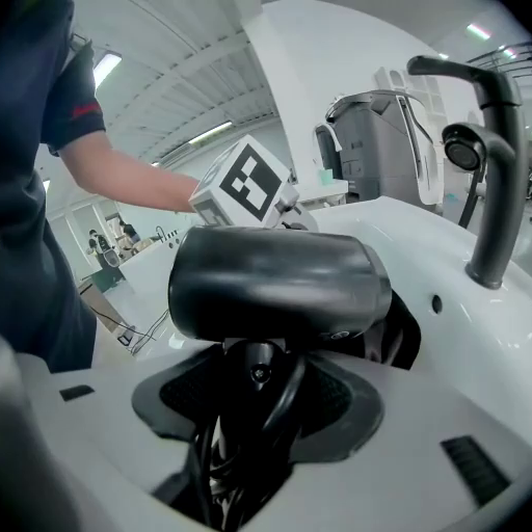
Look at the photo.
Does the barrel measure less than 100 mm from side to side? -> yes
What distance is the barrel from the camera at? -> In camera coordinates, the barrel has a depth of 80 mm.
